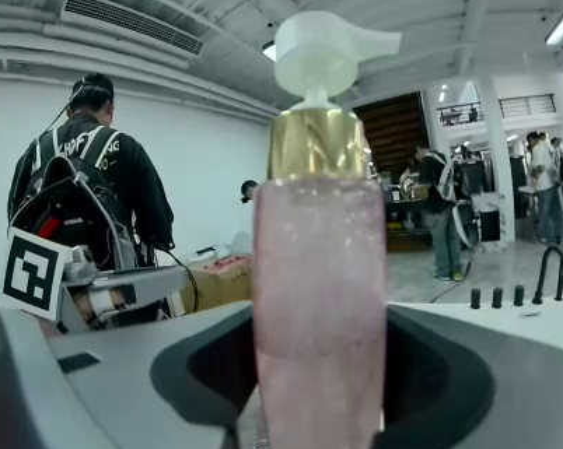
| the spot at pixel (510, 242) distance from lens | 1990 mm |
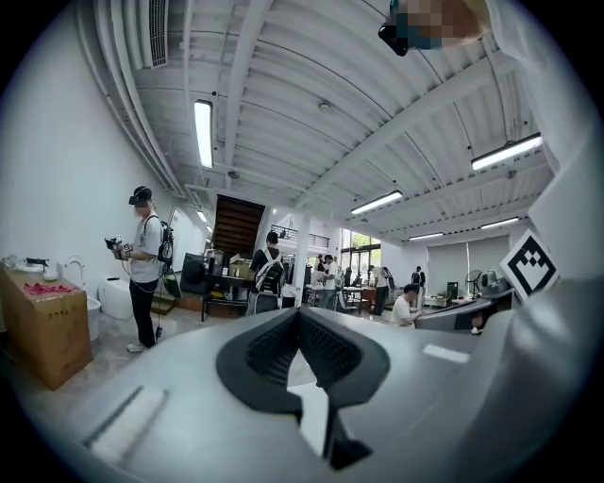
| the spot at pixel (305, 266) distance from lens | 3483 mm |
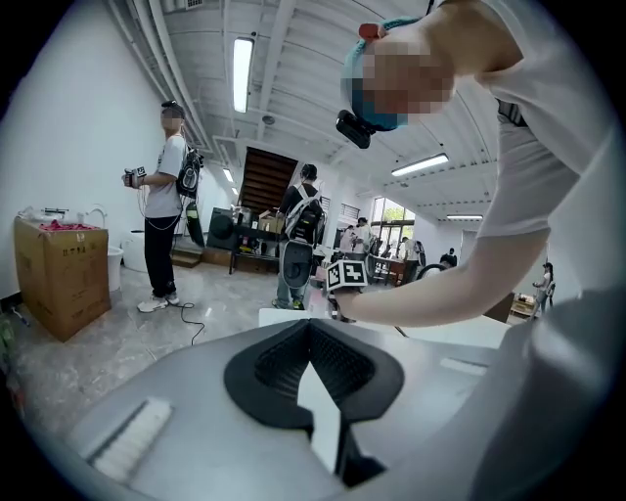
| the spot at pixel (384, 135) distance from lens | 2006 mm |
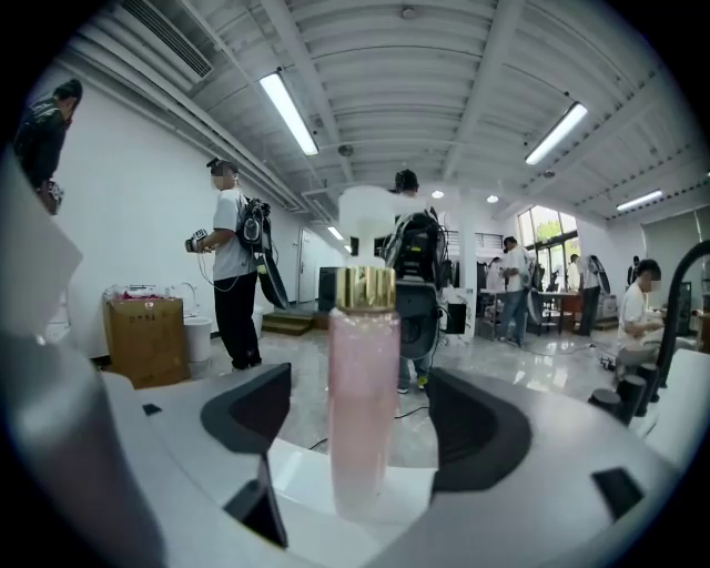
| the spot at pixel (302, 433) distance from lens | 708 mm |
